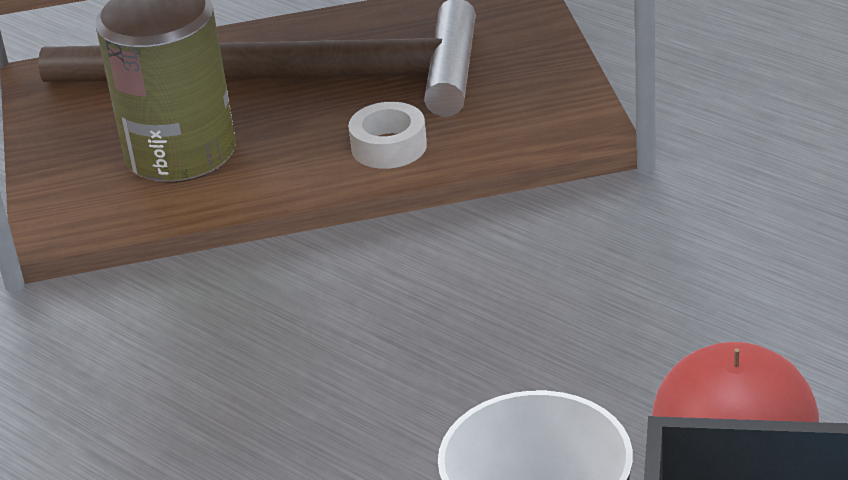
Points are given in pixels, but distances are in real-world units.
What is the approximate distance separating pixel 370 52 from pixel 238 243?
183mm

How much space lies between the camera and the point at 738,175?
3.907 feet

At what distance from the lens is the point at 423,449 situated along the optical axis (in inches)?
39.87

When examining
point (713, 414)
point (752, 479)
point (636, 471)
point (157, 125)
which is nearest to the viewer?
point (752, 479)

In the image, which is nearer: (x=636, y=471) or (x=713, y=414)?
(x=713, y=414)

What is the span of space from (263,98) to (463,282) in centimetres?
24.0

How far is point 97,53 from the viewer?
130.1 centimetres

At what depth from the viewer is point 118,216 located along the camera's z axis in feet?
3.886

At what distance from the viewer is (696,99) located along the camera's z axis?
4.149 ft

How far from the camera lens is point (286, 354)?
108.6 centimetres

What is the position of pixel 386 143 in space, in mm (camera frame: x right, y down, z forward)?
(-24, -62, 1192)

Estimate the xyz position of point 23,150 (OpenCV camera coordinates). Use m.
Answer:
(-0.269, -0.060, 1.254)

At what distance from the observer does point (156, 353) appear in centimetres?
109.6

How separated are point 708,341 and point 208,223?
12.70 inches

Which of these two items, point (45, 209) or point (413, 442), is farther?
point (45, 209)

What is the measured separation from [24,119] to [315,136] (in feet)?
0.683

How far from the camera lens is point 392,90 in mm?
1277

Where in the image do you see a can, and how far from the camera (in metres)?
[167, 87], 1.162 metres
